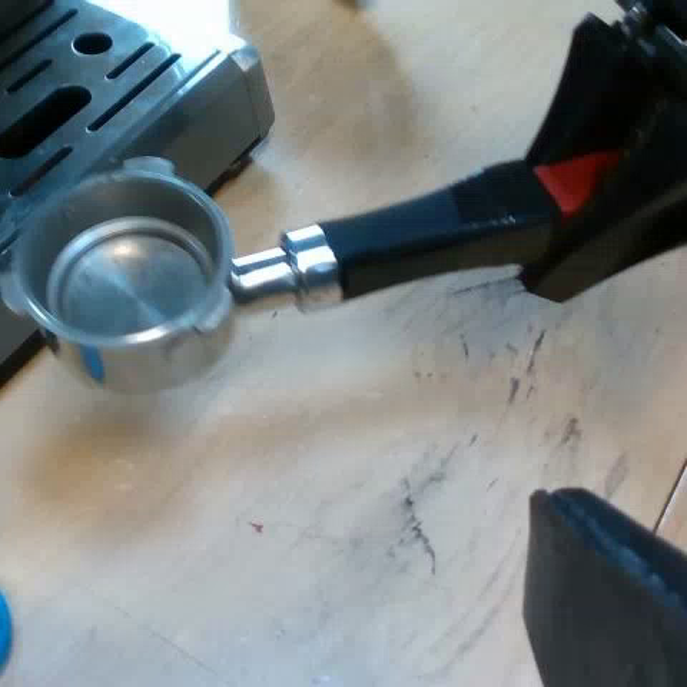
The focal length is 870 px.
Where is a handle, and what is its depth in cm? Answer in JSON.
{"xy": [491, 221], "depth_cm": 26.2}
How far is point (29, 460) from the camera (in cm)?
34.6
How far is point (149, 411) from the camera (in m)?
0.360
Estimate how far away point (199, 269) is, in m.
0.279
